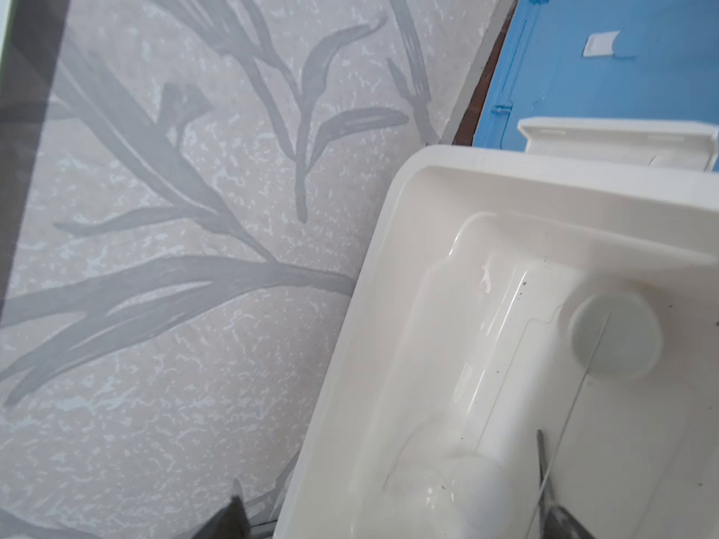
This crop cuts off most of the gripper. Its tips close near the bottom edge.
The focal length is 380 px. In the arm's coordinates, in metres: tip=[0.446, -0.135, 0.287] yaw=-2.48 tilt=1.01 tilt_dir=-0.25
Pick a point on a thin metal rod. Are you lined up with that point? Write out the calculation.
Thin metal rod: pixel (607, 316)
Going straight down, the gripper lands at: (641, 457)
Offset right in the picture ≈ -0.006 m
Offset up in the picture ≈ 0.102 m
Picture right, in the arm's axes = (cos(yaw), sin(yaw)) = (cos(-2.48), sin(-2.48)) = (-0.789, -0.614)
Picture up, in the arm's axes = (-sin(yaw), cos(yaw)) = (0.614, -0.789)
Move = offset right * picture right + offset up * picture up = -0.006 * (-0.789, -0.614) + 0.102 * (0.614, -0.789) = (0.067, -0.077) m
New position = tip + move = (0.446, -0.135) + (0.067, -0.077) = (0.513, -0.212) m
Distance to move = sqrt(0.067^2 + (-0.077)^2) = 0.102 m
Lined up (within 0.02 m)? 0.102 >= 0.02, so no
